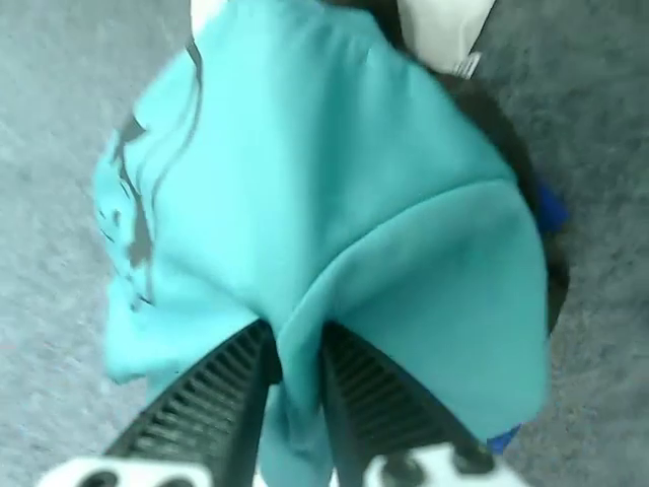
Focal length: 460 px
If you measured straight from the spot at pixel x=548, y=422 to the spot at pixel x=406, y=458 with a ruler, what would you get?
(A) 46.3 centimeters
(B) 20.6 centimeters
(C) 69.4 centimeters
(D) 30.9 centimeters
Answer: (B)
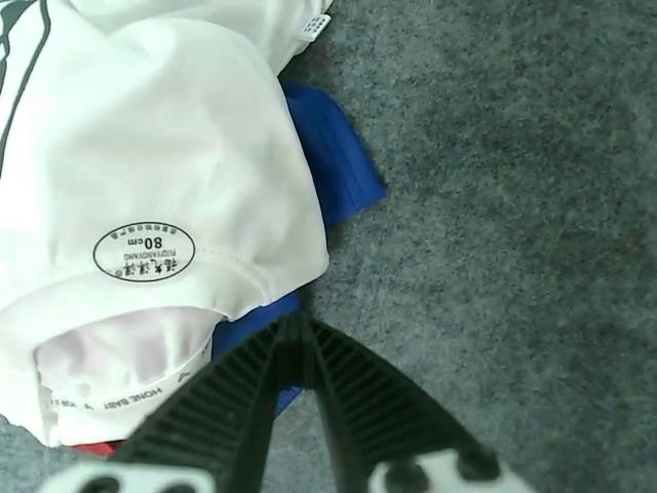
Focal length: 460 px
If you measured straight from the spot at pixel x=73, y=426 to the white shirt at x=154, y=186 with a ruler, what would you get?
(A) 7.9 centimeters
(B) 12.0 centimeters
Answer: (B)
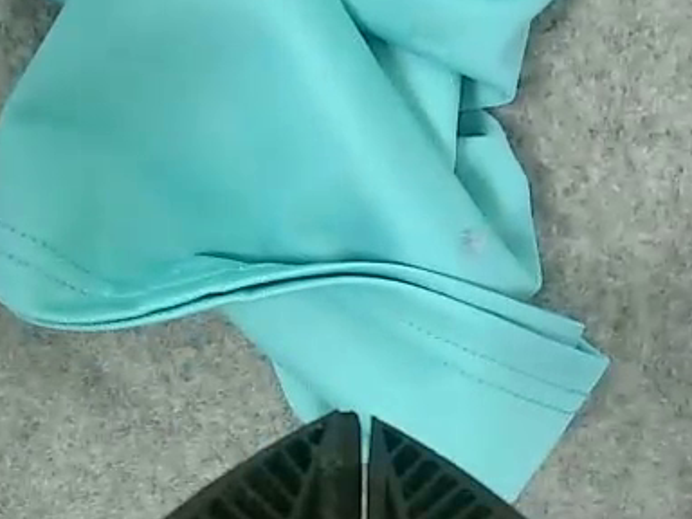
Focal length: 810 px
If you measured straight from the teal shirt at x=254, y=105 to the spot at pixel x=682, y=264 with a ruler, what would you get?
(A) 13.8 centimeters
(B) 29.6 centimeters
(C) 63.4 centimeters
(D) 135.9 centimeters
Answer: (A)
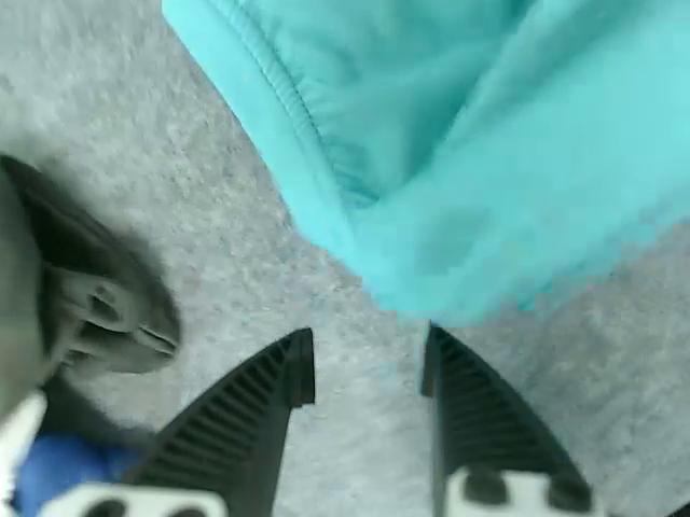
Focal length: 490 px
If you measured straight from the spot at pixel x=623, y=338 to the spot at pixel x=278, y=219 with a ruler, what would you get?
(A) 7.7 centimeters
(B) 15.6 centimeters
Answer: (B)
